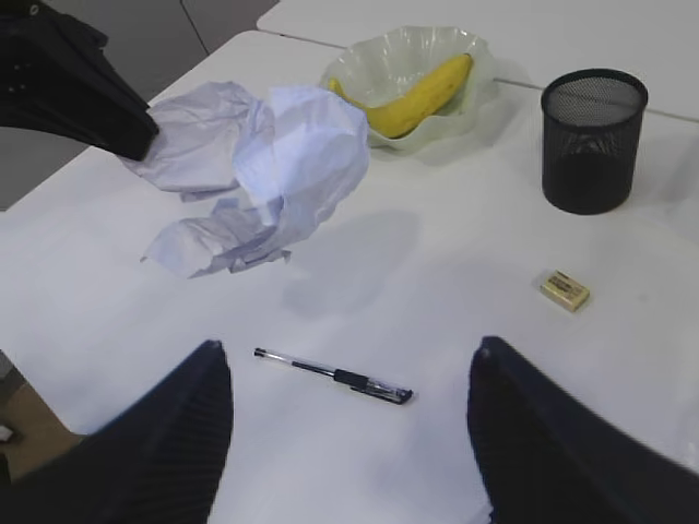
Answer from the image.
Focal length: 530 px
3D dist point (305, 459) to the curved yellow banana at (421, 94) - 424 millimetres
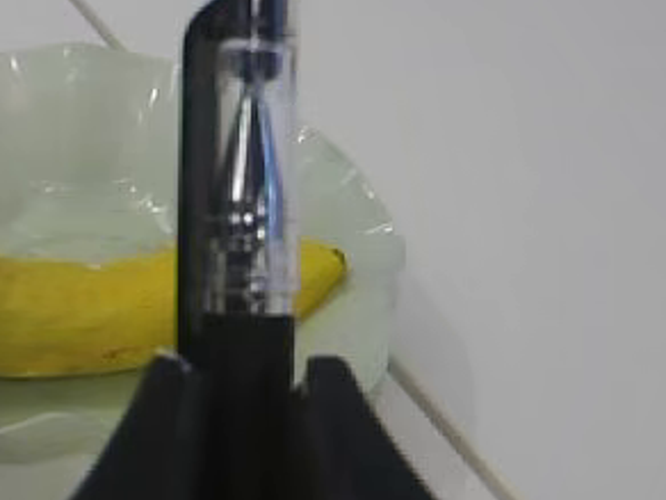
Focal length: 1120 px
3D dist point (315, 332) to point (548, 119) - 279 millimetres
